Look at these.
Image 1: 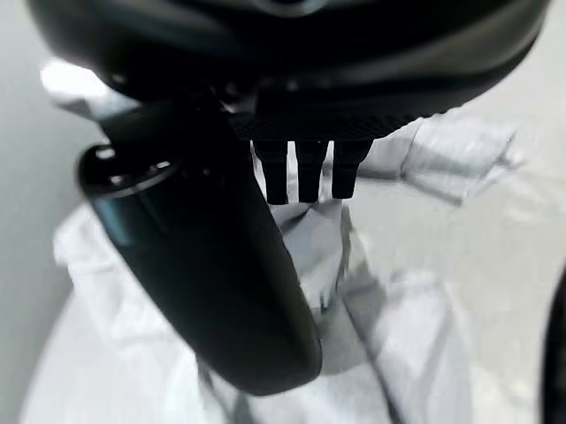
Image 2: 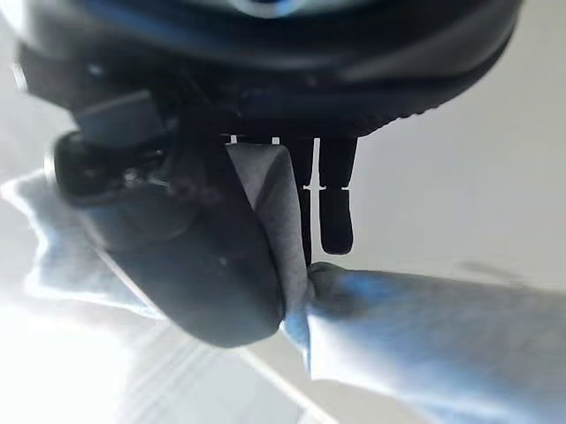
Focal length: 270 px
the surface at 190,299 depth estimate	0.08 m
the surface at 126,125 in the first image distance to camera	0.05 m
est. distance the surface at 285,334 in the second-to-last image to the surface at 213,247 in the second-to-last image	0.03 m
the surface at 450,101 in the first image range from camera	0.06 m
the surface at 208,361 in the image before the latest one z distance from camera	0.07 m
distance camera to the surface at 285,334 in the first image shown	0.07 m
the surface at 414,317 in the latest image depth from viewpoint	0.10 m
